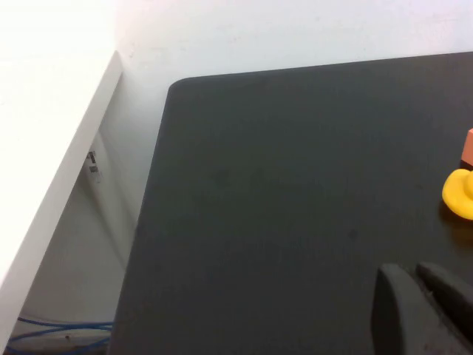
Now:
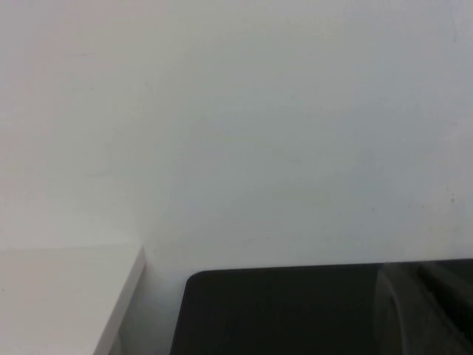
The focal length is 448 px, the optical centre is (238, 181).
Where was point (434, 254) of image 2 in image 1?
[433, 48]
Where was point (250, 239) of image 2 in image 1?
[234, 39]
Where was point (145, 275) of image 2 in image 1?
[122, 85]
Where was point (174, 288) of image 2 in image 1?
[155, 99]
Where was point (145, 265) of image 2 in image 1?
[121, 74]
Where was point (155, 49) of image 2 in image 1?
out of view
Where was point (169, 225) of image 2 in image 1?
[143, 25]
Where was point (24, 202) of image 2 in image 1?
out of view
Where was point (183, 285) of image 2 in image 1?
[165, 94]
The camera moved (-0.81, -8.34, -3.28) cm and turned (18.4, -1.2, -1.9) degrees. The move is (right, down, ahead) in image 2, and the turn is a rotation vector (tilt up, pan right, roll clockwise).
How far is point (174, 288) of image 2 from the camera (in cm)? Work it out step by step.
In image 1: (155, 99)
Lens distortion: small
Without the rotation = (155, 99) rotated by (-18.4, 1.2, 1.9) degrees = (166, 242)
Shift in y = 242 - 288 = -46 px
Pixels from centre = 242 - 181 = 61 px
Depth = (focal length * move down - pixels from centre * move ahead) / shift = (448 * (-8.34) - 61 * (-3.28)) / (-46) = (-3736.32 - (-200.08)) / (-46) = -3536.24 / (-46) = 76.9 cm
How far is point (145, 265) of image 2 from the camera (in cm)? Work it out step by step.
In image 1: (121, 74)
Lens distortion: small
Without the rotation = (121, 74) rotated by (-18.4, 1.2, 1.9) degrees = (135, 217)
Shift in y = 217 - 265 = -48 px
Pixels from centre = 217 - 181 = 36 px
Depth = (focal length * move down - pixels from centre * move ahead) / shift = (448 * (-8.34) - 36 * (-3.28)) / (-48) = (-3736.32 - (-118.08)) / (-48) = -3618.24 / (-48) = 75.4 cm
